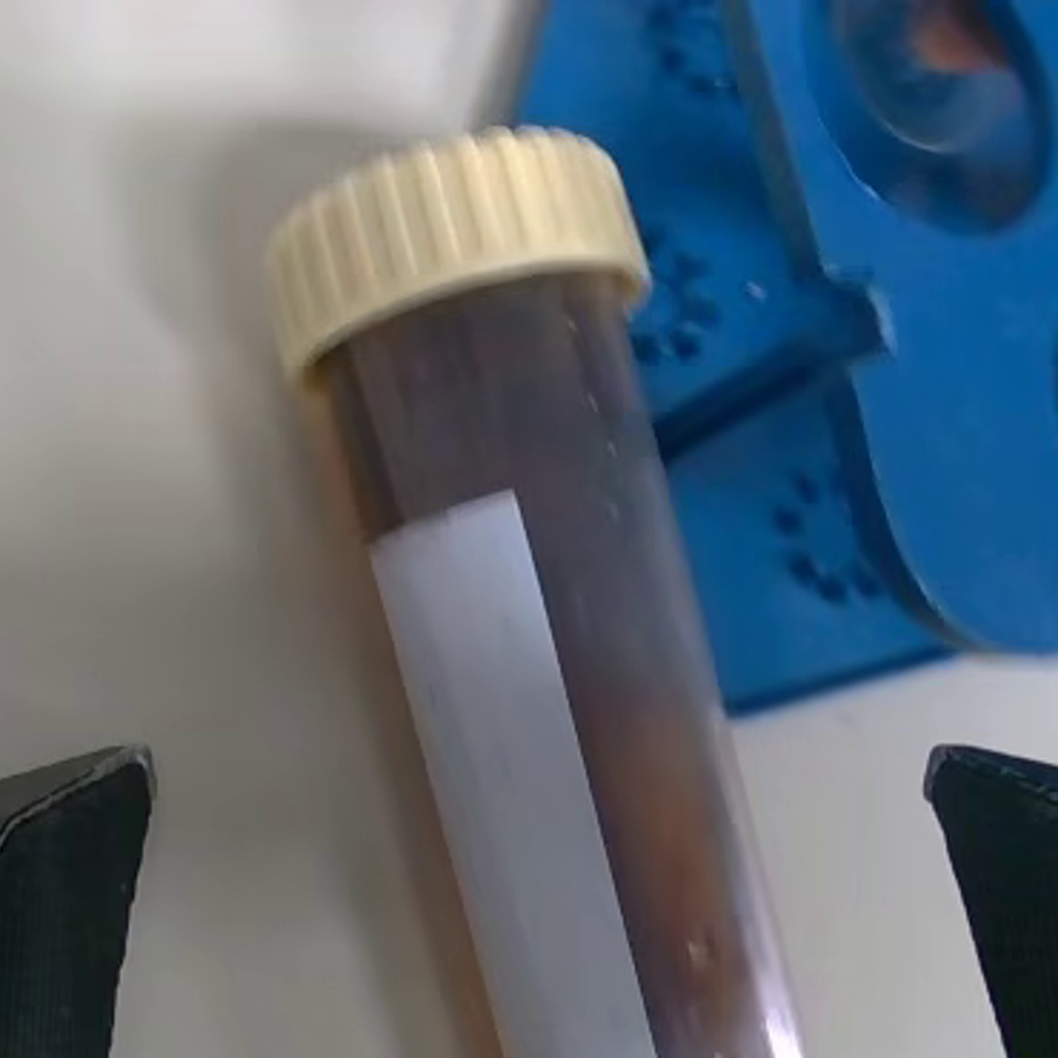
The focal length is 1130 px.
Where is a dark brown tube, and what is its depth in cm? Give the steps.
Location: (533, 827)
Endpoints: (436, 797), (727, 736)
Span in the image = sqrt((727 - 436)^2 + (797 - 736)^2) = 297 px
Actual span ≈ 2.9 cm
Depth = focal length * actual span / span in the image = 1130 * 2.9 / 297 = 11.0 cm
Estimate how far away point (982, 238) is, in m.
0.108
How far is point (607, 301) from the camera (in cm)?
10.8
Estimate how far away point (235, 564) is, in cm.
11.6
